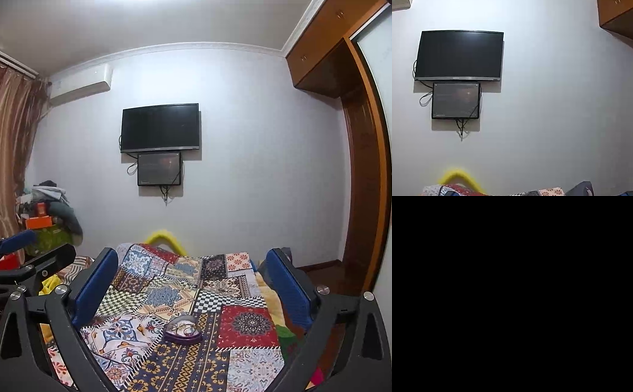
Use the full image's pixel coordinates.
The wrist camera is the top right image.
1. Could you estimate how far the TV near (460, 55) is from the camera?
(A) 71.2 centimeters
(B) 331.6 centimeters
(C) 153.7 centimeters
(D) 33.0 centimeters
(C)
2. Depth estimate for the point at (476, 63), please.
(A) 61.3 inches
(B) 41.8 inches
(A)
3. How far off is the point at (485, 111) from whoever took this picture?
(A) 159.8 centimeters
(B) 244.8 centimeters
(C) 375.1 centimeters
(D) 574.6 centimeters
(A)
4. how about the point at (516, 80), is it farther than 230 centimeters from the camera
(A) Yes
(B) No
(B)
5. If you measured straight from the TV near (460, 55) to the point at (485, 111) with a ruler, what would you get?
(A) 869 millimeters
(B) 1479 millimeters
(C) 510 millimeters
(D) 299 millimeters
(C)
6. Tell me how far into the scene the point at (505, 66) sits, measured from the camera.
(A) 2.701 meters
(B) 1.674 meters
(B)
